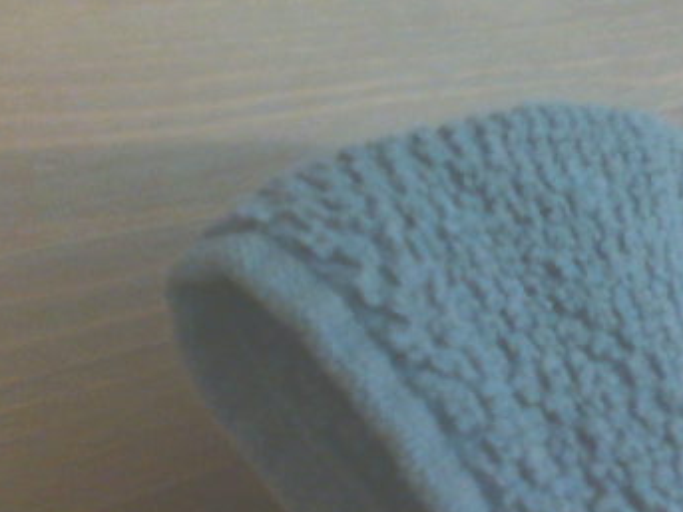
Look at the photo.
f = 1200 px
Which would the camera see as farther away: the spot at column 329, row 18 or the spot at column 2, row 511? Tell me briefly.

the spot at column 329, row 18

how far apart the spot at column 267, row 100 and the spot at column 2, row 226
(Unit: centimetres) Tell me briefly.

5.5 cm or so.

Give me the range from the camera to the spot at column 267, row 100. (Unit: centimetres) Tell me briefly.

22.3 cm, roughly.

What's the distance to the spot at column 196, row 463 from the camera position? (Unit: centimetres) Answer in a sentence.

I'd estimate 20.6 cm.

